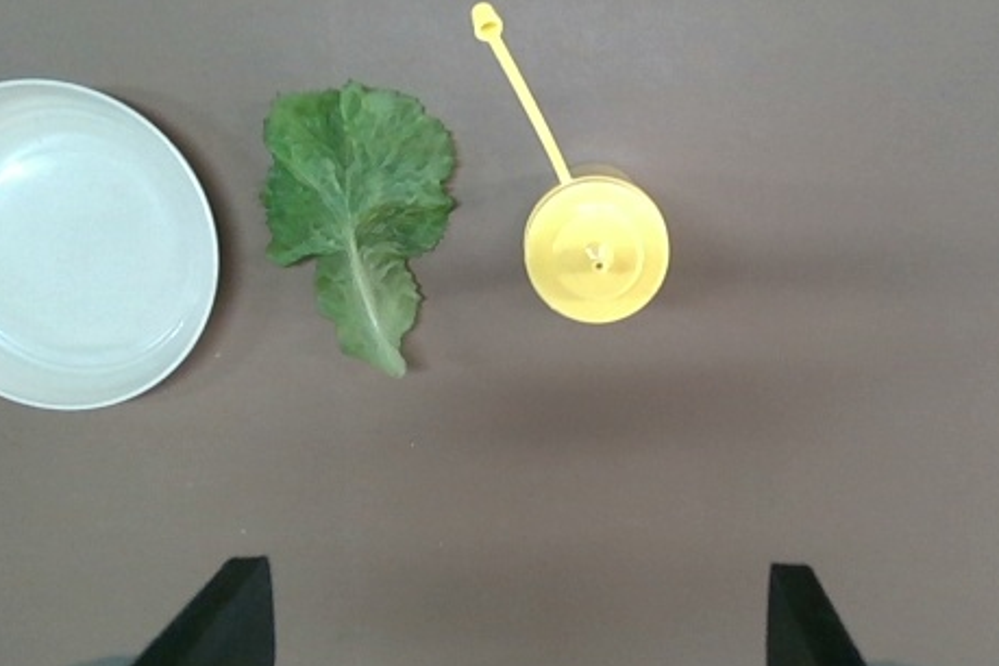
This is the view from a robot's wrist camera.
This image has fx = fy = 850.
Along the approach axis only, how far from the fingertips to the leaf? 348 millimetres
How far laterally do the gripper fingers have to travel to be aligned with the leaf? left by 123 millimetres
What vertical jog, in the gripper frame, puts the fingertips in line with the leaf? up by 67 millimetres
